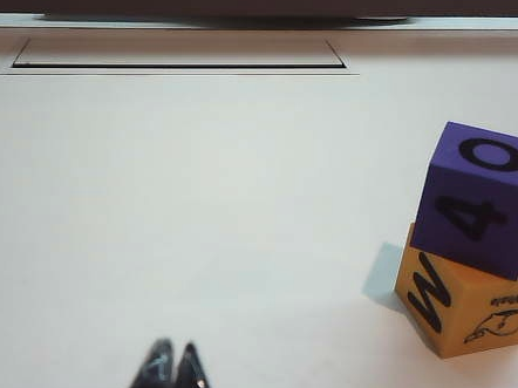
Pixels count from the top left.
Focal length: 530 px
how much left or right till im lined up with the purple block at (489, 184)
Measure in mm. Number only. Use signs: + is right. 125
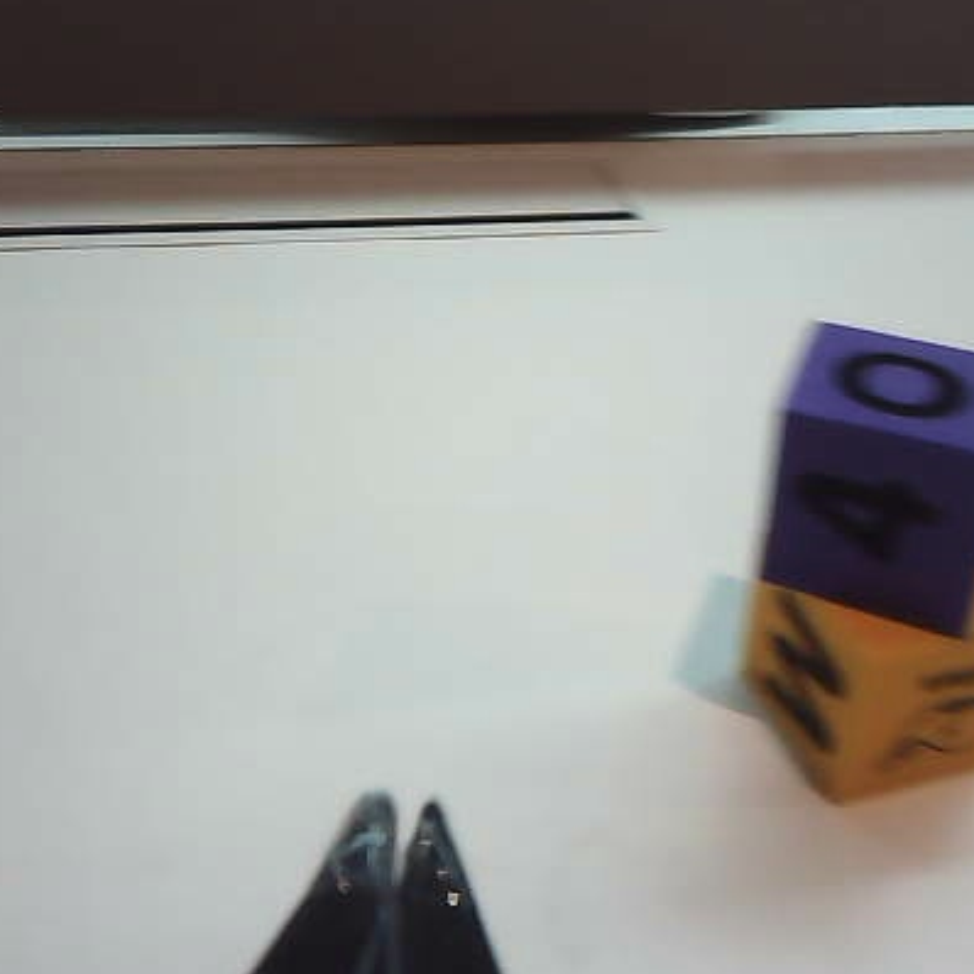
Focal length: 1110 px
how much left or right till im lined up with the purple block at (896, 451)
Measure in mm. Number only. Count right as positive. 94
